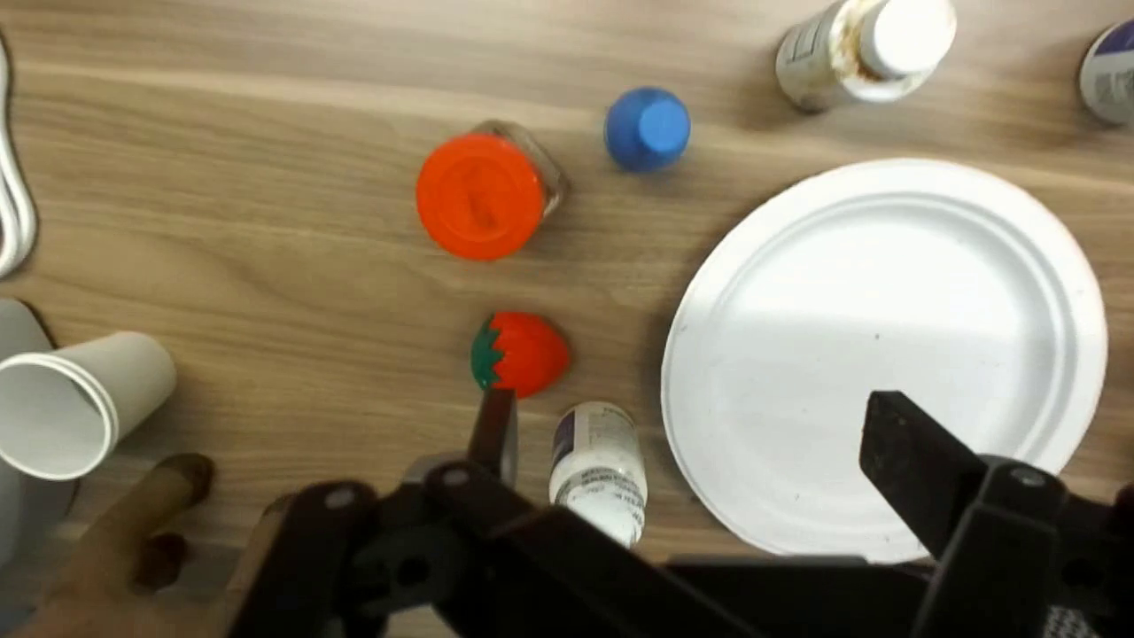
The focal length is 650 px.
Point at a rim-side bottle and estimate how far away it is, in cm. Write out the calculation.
Location: (602, 462)
Edge pixels: (552, 467), (646, 478)
Span in pixels = sqrt((646 - 552)**2 + (478 - 467)**2) = 95 px
Actual span ~ 4.4 cm
Distance = focal length * actual span / span in pixels = 650 * 4.4 / 95 = 30.1 cm
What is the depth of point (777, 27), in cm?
30.2
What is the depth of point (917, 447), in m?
0.136
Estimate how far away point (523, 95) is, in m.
0.314
